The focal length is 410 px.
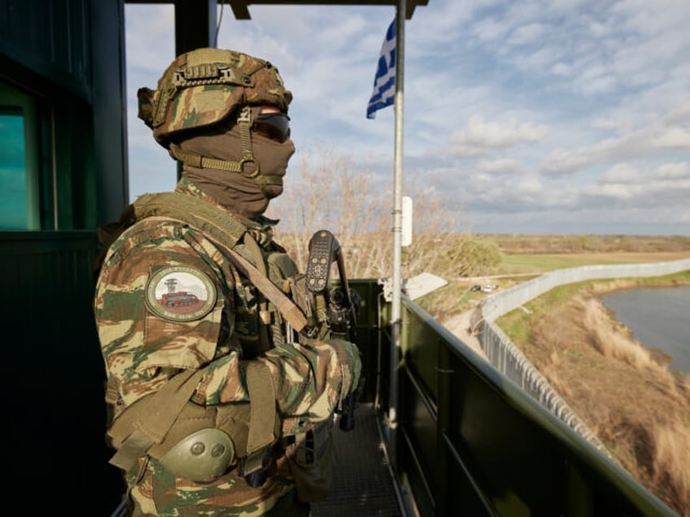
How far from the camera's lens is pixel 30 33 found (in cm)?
197

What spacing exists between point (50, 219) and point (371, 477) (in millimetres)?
2957

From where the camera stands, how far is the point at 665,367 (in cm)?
2258

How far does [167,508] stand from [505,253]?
28.7 m

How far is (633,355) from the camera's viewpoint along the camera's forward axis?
25.5 meters

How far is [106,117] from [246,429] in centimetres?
242

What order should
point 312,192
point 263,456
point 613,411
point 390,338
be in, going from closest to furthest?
1. point 263,456
2. point 390,338
3. point 312,192
4. point 613,411

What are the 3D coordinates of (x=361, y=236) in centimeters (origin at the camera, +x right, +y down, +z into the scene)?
(54, -70, 1323)

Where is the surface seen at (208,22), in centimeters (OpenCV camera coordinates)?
(-115, -200, 345)

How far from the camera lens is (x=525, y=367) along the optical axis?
1703 cm

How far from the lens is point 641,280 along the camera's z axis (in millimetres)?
28203

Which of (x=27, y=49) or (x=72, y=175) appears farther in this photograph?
(x=72, y=175)

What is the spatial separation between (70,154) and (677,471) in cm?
2229

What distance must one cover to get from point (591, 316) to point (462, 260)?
69.5 ft

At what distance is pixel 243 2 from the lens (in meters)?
3.73

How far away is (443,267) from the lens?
15297 mm

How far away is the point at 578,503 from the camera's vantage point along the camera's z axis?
3.07 feet

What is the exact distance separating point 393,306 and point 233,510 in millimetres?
2153

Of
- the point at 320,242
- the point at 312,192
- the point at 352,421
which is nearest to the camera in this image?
the point at 320,242

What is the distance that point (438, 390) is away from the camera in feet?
6.93

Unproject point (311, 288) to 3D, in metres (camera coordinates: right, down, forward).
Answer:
(-0.15, 0.13, 1.77)

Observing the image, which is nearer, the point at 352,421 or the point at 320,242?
the point at 320,242
